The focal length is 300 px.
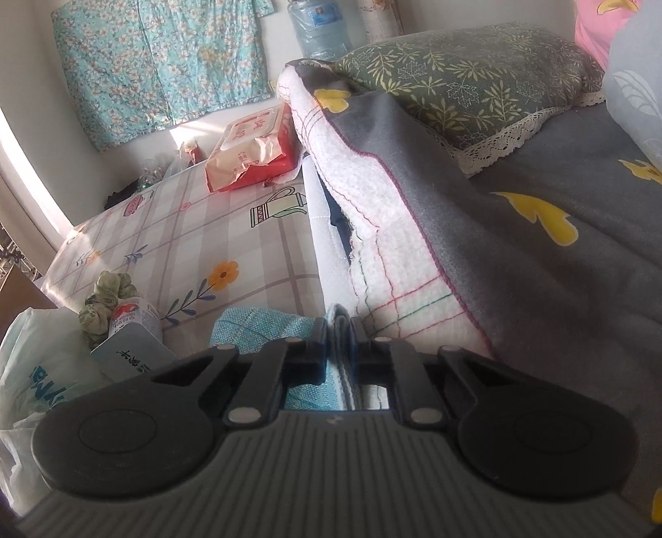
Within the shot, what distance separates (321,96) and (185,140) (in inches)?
68.85

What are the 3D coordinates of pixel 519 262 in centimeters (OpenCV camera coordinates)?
(8.6, 0.5, 12.6)

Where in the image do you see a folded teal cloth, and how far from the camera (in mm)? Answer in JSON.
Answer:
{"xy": [265, 331], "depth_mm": 205}

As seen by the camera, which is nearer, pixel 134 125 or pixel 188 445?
pixel 188 445

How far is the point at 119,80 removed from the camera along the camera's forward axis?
1.275m

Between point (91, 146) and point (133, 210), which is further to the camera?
point (91, 146)

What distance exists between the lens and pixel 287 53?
1.467m

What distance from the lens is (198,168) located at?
0.508m

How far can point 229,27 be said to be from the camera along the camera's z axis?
1288mm

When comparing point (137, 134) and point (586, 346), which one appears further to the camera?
point (137, 134)

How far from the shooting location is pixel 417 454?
4.4 centimetres

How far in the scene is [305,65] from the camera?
0.396 meters

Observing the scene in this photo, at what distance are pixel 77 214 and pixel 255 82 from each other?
1269mm

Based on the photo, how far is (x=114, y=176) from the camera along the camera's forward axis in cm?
167.3

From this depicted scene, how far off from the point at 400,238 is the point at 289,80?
0.355 m

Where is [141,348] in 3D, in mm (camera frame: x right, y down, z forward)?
(-149, 74, 198)

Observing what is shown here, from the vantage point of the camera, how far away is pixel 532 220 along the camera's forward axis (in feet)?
0.516

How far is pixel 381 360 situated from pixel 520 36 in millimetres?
551

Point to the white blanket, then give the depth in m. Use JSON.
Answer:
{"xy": [393, 257], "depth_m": 0.160}
